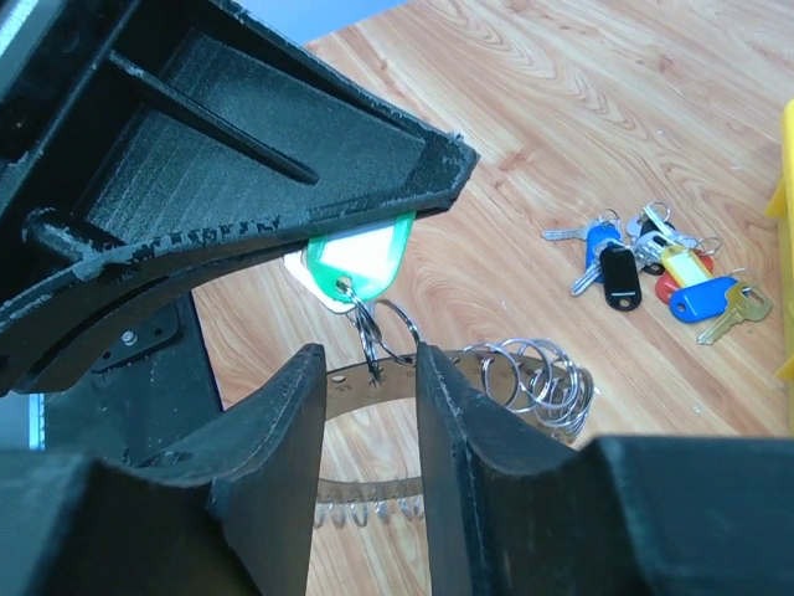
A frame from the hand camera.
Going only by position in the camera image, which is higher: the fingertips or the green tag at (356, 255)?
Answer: The green tag at (356, 255) is higher in the camera image.
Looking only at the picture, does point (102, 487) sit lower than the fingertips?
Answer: Yes.
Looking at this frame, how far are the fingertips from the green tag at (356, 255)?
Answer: It's 38 mm.
